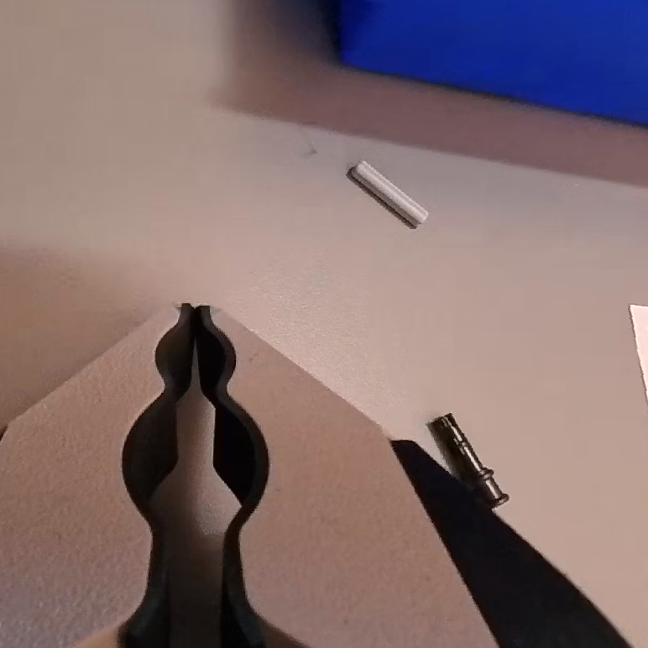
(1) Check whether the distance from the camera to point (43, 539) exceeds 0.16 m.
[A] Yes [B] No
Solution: B
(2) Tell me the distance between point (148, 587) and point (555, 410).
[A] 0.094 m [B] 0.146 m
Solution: B
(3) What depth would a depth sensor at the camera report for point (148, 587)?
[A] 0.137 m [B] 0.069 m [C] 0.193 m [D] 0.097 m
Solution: B
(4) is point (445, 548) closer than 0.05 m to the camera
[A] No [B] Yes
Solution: A
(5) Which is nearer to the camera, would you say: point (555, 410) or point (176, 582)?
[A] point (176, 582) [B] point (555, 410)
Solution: A
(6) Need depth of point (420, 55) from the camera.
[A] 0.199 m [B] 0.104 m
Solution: A
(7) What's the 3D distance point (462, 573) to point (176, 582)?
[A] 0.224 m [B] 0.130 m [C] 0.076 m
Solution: C
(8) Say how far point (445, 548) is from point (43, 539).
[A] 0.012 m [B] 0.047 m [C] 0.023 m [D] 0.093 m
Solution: B
